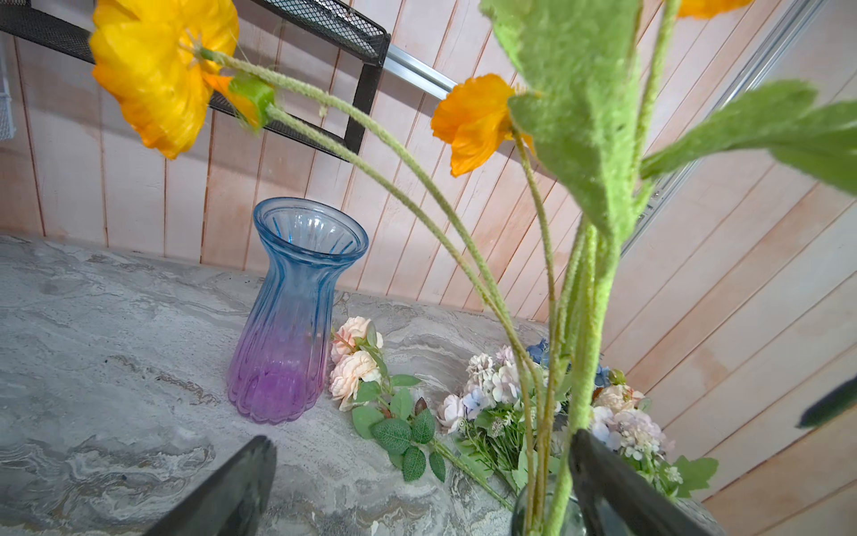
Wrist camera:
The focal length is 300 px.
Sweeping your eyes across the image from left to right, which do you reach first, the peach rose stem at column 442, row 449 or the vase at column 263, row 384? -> the vase
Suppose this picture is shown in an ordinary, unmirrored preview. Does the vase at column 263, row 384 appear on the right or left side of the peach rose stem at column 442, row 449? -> left
